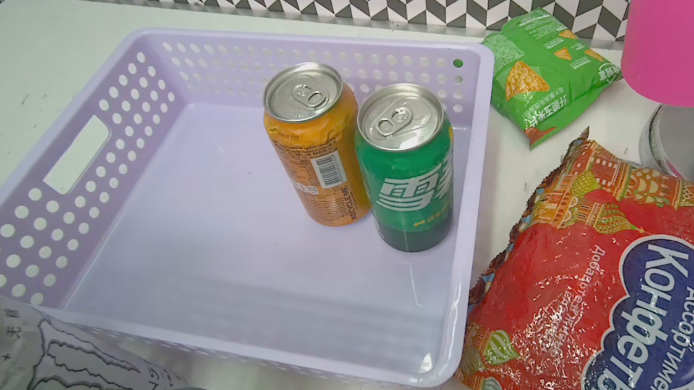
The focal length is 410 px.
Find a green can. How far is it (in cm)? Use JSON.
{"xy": [403, 126], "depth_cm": 25.7}
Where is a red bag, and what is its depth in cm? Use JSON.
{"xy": [671, 306], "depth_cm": 25.5}
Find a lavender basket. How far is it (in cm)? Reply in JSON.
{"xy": [148, 229], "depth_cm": 36.5}
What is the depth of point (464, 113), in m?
0.392
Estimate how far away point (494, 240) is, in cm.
34.1
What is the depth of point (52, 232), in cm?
34.2
